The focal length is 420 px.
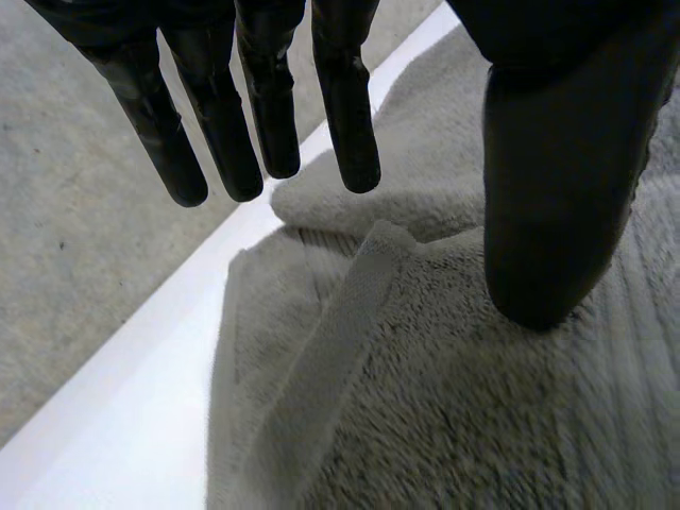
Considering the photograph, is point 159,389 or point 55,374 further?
point 55,374

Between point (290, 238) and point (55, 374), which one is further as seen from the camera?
point (55, 374)

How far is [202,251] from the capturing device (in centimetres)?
48.8

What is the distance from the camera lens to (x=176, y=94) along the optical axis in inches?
19.44

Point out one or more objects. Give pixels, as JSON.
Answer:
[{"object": "towel", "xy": [445, 404]}]

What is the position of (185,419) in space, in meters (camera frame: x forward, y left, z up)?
(0.272, 0.102, -0.105)

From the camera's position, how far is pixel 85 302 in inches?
17.16

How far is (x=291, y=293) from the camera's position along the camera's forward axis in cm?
21.1

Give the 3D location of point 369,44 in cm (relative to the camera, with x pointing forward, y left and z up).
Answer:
(68.1, -4.6, 35.2)

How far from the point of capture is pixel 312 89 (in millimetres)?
611

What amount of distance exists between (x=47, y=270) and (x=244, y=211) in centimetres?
21.1

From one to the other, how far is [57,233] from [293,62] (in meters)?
0.379

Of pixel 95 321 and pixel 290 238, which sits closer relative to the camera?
pixel 290 238

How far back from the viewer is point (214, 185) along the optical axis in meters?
0.520

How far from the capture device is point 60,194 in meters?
0.423

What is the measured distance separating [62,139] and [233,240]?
0.657ft

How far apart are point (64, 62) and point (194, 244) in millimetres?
230

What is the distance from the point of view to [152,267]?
0.476 m
